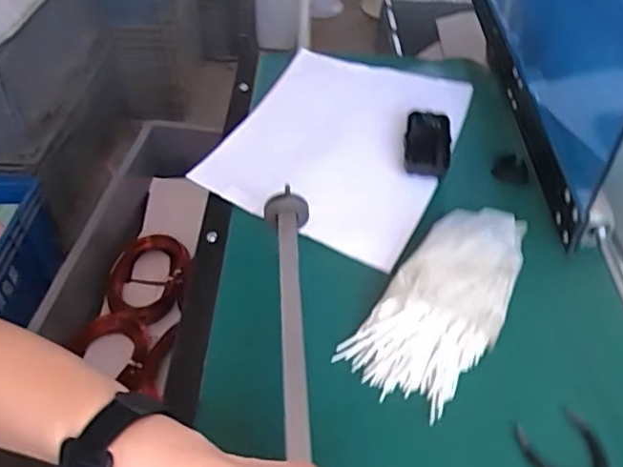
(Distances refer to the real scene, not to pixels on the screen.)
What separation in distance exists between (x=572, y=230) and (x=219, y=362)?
1.238ft

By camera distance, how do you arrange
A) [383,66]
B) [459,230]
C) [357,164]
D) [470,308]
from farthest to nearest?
1. [383,66]
2. [357,164]
3. [459,230]
4. [470,308]

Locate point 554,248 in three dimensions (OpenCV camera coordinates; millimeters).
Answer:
(243, 15, 580)

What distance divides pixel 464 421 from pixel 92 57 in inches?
67.59

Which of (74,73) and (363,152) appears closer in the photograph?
(363,152)

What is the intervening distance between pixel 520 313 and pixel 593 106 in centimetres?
38.0

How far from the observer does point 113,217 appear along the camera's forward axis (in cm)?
117.2

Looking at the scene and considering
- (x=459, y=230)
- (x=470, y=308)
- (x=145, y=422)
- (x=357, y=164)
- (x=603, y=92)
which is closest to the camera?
(x=145, y=422)

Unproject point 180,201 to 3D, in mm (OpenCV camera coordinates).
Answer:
(-273, -67, 1207)

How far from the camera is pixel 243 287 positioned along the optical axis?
614 millimetres

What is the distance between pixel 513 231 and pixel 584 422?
0.191 metres

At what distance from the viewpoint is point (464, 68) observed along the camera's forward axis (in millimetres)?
883

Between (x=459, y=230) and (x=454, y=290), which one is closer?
(x=454, y=290)

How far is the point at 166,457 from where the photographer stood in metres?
0.325

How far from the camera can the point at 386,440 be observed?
1.505 feet

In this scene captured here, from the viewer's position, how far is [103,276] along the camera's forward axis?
1147 mm

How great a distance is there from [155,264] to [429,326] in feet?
2.239

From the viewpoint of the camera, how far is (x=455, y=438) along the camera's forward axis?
1.491 ft

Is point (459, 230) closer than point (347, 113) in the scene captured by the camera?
Yes

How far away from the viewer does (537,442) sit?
17.45 inches

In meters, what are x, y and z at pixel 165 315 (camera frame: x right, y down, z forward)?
(-0.243, 0.137, 0.964)

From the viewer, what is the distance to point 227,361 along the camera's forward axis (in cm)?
60.3

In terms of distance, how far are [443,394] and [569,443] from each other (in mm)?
98
